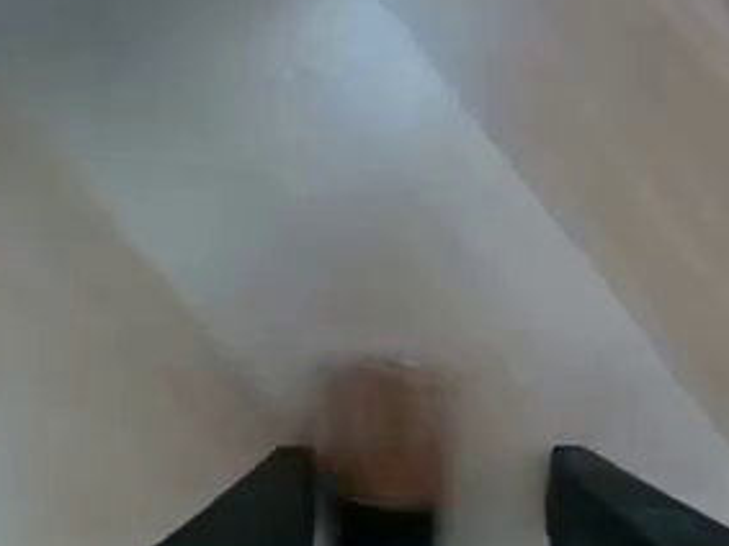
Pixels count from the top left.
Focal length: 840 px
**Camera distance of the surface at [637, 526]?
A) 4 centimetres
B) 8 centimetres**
B

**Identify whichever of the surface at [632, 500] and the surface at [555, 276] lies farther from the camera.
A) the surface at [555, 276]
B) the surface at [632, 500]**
A

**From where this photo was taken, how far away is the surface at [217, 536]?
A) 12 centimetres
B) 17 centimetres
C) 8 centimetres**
C

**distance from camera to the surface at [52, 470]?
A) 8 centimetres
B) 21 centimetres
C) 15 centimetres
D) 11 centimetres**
D

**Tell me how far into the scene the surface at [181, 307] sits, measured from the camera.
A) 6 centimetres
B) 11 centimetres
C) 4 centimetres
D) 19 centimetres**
B

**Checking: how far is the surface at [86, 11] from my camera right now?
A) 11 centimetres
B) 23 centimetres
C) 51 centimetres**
A

